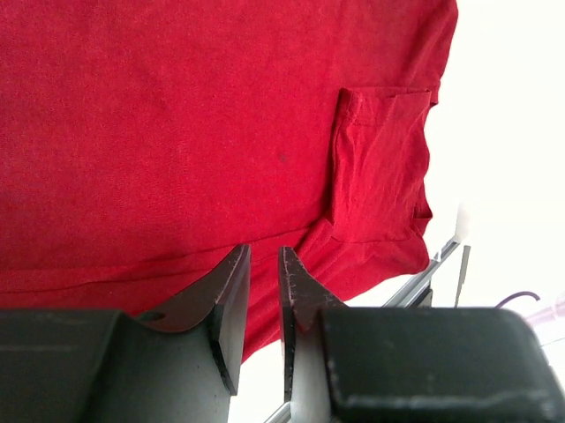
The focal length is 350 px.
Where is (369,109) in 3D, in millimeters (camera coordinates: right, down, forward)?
(84, -94, 308)

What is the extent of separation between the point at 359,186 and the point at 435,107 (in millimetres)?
215

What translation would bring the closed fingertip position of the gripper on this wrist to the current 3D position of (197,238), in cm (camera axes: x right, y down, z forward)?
(-3.9, -0.3, 4.7)

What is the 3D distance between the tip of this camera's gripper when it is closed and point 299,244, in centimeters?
11.7

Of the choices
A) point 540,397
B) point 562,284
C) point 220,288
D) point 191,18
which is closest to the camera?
point 540,397

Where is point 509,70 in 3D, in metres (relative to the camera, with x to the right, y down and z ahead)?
(0.386, -0.239, 0.564)

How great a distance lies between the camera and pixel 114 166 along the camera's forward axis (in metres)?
0.153

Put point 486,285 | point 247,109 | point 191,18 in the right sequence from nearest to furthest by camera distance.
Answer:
point 191,18 < point 247,109 < point 486,285

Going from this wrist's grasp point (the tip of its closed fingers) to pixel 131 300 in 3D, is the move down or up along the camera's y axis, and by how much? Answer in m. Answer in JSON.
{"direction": "down", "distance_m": 0.025}

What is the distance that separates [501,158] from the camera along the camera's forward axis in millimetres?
625

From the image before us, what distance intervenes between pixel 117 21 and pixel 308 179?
0.534 ft

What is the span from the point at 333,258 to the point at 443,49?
0.995 ft

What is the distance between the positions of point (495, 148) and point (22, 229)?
71.1 cm

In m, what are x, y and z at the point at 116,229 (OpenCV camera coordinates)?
(-0.074, 0.007, 0.160)

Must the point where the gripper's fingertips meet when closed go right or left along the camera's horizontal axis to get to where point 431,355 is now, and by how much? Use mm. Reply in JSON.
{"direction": "right", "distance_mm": 22}

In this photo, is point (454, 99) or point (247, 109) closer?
point (247, 109)

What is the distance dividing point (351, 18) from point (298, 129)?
10.7cm

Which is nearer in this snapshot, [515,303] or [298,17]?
[298,17]

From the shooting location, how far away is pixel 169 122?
0.557 feet

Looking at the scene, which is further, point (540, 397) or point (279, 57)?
point (279, 57)

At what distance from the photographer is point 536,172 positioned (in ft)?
1.979

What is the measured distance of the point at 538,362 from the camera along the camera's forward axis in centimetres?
3.2

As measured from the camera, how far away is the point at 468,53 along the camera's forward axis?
514 mm

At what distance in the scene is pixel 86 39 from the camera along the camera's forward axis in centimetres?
13.6

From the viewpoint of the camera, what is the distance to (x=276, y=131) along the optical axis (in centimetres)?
23.0

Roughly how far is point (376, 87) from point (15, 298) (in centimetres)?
30.8

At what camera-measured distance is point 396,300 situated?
0.491 m
